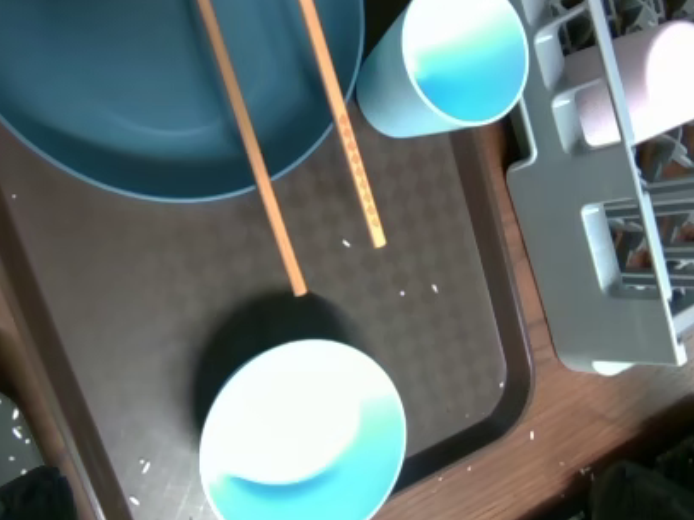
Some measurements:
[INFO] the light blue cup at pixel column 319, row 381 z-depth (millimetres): 343
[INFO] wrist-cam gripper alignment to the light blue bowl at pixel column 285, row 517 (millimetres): 26 left, then 190 down
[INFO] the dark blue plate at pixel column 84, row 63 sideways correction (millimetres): 130 left
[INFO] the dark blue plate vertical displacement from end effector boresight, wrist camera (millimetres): 55 up
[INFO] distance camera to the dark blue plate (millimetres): 293
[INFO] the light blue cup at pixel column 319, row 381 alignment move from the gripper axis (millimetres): 6 left, then 125 down
